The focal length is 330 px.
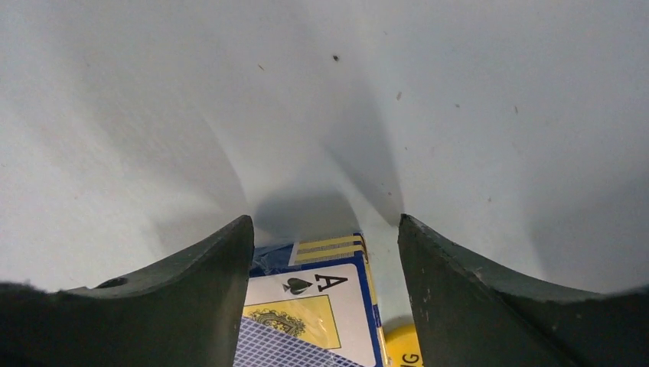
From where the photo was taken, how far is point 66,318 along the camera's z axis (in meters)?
0.046

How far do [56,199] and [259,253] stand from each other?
98 millimetres

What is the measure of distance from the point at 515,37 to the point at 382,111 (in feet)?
0.179

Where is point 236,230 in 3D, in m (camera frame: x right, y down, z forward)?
(-0.033, 0.017, 0.120)

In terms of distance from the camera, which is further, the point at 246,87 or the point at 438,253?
the point at 246,87

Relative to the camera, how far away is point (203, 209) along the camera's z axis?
150mm

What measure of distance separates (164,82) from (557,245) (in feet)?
0.604

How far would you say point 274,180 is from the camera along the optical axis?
143 mm

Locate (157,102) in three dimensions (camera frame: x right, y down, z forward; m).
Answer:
(-0.069, -0.034, 0.133)

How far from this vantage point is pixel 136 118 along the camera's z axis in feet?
0.447

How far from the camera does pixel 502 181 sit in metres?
0.139

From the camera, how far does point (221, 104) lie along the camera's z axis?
0.436ft

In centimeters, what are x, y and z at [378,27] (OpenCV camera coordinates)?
(1.9, -5.8, 12.1)

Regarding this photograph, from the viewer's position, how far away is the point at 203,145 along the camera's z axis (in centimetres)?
13.9

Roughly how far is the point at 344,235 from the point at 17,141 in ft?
0.487

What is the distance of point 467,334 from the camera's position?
0.251 ft

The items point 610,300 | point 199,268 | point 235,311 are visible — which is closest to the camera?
point 610,300

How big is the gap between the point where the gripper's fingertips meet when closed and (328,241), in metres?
0.008

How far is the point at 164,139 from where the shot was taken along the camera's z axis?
139 mm

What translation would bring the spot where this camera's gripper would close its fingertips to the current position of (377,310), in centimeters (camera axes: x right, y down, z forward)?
(2.4, 4.0, 0.2)

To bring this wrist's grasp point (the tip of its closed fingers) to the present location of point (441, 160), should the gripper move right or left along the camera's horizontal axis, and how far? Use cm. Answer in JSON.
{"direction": "right", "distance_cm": 4.8}

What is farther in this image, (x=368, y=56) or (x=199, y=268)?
(x=368, y=56)

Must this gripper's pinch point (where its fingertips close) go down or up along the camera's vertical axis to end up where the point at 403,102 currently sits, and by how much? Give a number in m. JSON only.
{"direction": "up", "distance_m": 0.050}

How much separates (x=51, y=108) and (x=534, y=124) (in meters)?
0.198

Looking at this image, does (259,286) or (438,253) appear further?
(259,286)

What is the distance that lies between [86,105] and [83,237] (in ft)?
0.214

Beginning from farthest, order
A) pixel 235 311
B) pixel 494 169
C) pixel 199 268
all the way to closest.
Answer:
pixel 494 169
pixel 235 311
pixel 199 268
